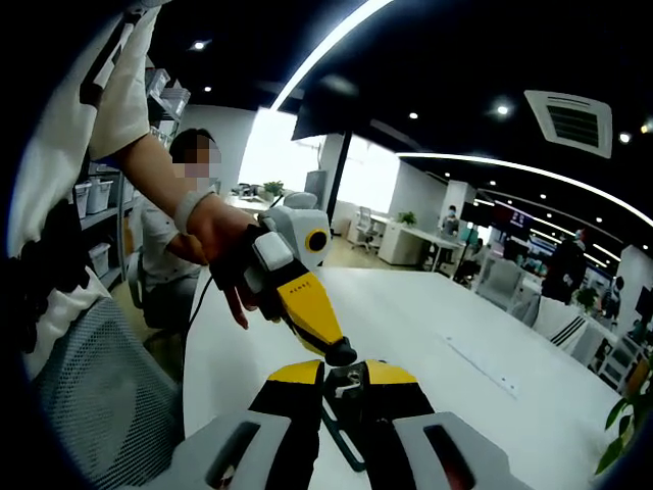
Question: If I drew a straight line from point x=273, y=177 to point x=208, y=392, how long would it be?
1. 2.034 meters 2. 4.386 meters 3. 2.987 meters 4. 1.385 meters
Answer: 2. 4.386 meters

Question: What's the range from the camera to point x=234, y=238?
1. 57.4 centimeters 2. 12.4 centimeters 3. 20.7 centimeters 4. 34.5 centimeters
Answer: 3. 20.7 centimeters

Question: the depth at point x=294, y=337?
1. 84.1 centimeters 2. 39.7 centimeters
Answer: 2. 39.7 centimeters

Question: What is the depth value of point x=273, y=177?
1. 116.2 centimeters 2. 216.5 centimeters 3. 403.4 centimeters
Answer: 3. 403.4 centimeters

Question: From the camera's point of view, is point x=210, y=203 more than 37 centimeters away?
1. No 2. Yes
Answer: 1. No

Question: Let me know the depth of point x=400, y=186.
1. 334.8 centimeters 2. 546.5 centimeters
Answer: 2. 546.5 centimeters

